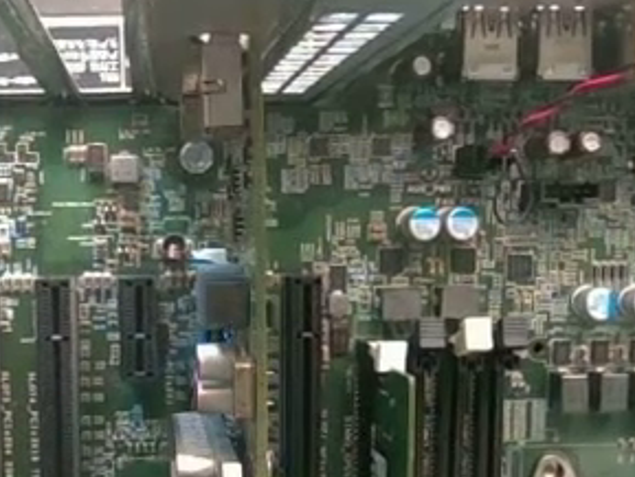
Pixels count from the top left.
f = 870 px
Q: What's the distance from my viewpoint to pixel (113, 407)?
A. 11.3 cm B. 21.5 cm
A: B
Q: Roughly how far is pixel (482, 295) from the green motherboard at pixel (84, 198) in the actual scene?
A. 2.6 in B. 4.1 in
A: B
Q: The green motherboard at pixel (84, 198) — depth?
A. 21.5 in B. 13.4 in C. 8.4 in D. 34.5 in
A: C
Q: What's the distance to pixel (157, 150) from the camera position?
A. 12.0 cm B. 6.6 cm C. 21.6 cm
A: C
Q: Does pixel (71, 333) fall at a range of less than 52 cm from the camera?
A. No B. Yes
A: B
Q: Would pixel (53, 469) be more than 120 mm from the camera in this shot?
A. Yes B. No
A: A
